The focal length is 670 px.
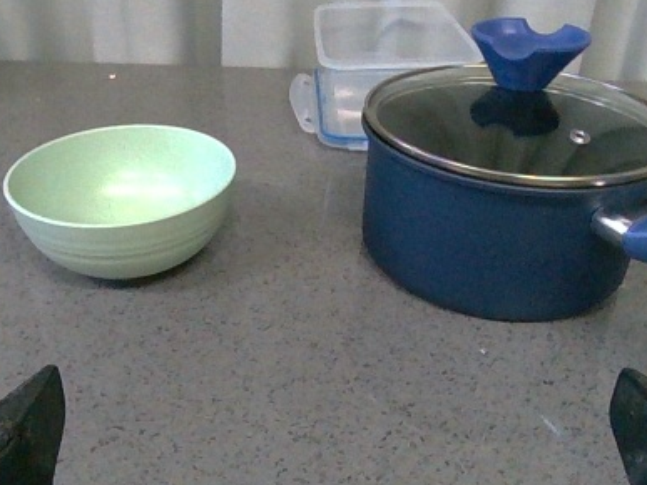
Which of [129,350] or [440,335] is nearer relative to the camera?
[129,350]

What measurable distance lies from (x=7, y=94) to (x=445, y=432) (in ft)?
1.824

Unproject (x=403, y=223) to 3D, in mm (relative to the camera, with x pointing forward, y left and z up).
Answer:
(362, -42, 10)

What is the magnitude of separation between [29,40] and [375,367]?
0.611 metres

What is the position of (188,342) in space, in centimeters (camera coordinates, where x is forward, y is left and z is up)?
(33.6, 6.9, -5.1)

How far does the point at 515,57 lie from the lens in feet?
1.127

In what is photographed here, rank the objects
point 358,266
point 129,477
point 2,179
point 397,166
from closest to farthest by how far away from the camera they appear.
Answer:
point 129,477, point 397,166, point 358,266, point 2,179

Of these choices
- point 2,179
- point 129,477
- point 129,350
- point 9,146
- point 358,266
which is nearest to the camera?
point 129,477

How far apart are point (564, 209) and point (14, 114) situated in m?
0.496

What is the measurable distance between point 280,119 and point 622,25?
1.308 ft

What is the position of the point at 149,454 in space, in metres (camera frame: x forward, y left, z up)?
(0.274, 0.073, -0.089)

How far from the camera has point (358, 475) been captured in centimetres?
27.2

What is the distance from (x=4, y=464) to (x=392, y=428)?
0.234 metres

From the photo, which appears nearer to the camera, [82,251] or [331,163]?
[82,251]

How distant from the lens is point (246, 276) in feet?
1.271

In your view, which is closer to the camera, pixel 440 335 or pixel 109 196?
pixel 440 335

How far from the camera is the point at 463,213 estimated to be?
33.2cm

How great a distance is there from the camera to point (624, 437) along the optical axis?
0.101 m

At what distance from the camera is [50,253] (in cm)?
34.9

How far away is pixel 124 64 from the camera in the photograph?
72.6 cm

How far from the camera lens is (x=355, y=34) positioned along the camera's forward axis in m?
0.718

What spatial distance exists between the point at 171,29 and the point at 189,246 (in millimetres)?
431

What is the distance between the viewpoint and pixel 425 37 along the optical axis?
709 millimetres
